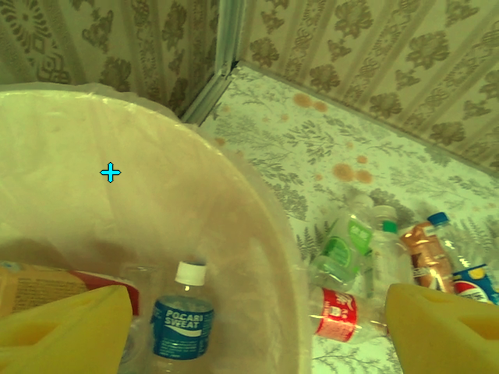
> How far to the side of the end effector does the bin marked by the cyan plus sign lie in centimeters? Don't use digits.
left by twelve centimetres
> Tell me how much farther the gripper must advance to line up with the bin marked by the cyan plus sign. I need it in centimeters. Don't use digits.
sixteen centimetres
